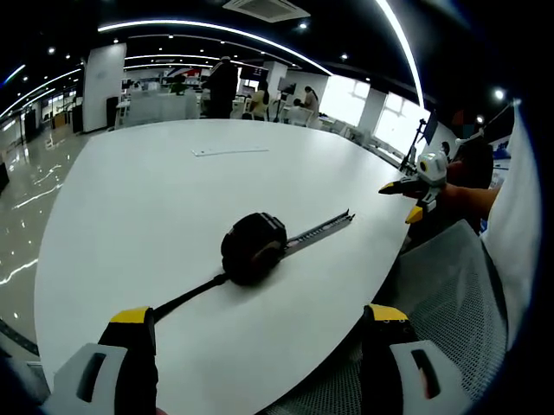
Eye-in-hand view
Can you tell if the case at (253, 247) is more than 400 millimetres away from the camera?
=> No.
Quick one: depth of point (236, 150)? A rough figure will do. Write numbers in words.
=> Five hundred ninety-seven millimetres.
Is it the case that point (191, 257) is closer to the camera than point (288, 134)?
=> Yes.
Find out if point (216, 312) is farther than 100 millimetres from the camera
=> Yes.
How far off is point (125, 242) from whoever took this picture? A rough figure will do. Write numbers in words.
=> Two hundred thirty-one millimetres.
